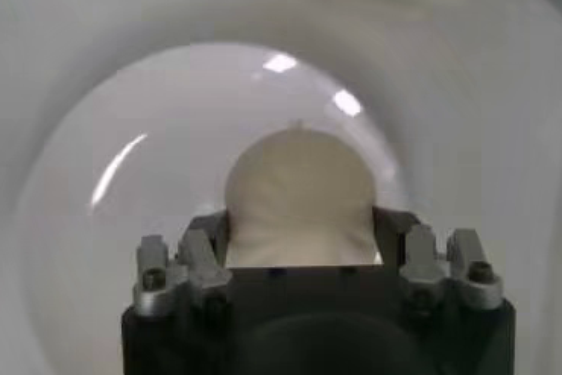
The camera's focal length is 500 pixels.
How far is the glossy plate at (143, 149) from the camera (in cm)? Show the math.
Real size: about 29.3 cm
Edges: (22, 287), (345, 88)
Apparent size = sqrt((345 - 22)^2 + (287 - 88)^2) = 379 px
Depth = focal length * real size / apparent size = 500 * 29.3 / 379 = 38.7 cm
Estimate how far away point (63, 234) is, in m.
0.380
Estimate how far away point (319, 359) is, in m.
0.125
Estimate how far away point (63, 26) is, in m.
0.403
